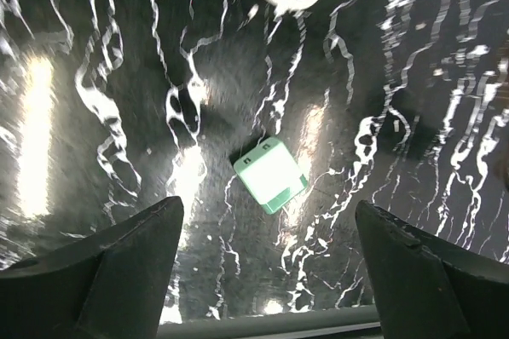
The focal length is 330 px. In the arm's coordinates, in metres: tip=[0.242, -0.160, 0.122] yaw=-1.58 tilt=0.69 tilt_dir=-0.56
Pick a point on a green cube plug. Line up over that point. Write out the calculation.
Green cube plug: pixel (271, 175)
Spot straight below the gripper: (211, 150)
Gap right in the picture ≈ 0.038 m
Gap up in the picture ≈ -0.017 m
Picture right, in the arm's axes = (cos(yaw), sin(yaw)) = (cos(-1.58), sin(-1.58)) = (-0.009, -1.000)
Picture up, in the arm's axes = (-sin(yaw), cos(yaw)) = (1.000, -0.009)
Move = gap right × picture right + gap up × picture up = 0.038 × (-0.009, -1.000) + (-0.017) × (1.000, -0.009) = (-0.017, -0.038) m
Target = tip + move = (0.242, -0.160) + (-0.017, -0.038) = (0.225, -0.198) m
Distance to move = √((-0.017)² + (-0.038)²) = 0.042 m
Already lined up (within 0.02 m)? 0.042 ≥ 0.02, so no
